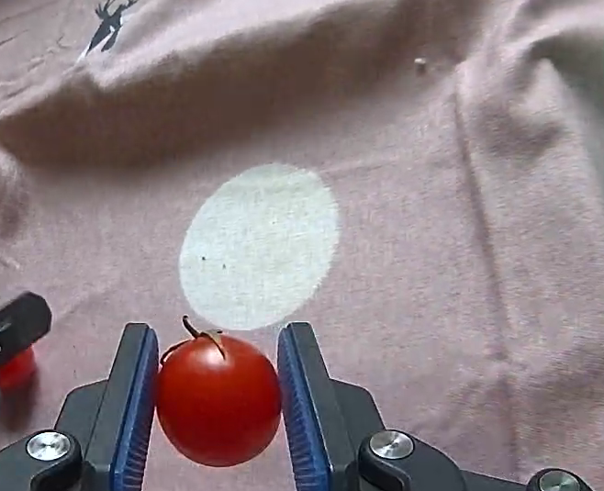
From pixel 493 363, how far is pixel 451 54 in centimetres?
11.8

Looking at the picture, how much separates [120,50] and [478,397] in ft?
0.731

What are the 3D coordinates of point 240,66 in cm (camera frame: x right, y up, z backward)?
(-2.5, 7.6, -23.0)

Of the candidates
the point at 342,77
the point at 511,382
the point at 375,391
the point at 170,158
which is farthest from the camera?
the point at 170,158

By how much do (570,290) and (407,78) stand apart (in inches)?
4.31

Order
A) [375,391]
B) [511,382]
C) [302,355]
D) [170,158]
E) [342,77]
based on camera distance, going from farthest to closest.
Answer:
[170,158]
[342,77]
[375,391]
[511,382]
[302,355]

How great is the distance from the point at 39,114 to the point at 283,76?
129 mm

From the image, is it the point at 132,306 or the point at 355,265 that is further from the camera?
the point at 132,306

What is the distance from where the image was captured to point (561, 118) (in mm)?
162

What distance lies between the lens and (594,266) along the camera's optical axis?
0.141 metres

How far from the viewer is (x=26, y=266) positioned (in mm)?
253

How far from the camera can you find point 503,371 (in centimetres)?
14.9

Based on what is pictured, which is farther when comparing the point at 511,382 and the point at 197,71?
the point at 197,71

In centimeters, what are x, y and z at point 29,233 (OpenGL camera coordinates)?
(-13.6, 0.4, -26.1)

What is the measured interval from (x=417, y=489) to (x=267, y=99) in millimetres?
186

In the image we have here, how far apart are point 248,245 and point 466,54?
0.368 ft

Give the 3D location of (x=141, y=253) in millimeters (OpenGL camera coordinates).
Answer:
(-68, -4, -235)

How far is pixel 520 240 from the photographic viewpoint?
0.160 meters

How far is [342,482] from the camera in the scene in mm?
79

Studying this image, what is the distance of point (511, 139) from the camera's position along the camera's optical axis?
0.557ft

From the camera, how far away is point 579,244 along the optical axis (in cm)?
14.6

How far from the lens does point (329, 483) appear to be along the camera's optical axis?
78 millimetres

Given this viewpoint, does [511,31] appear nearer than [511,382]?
No
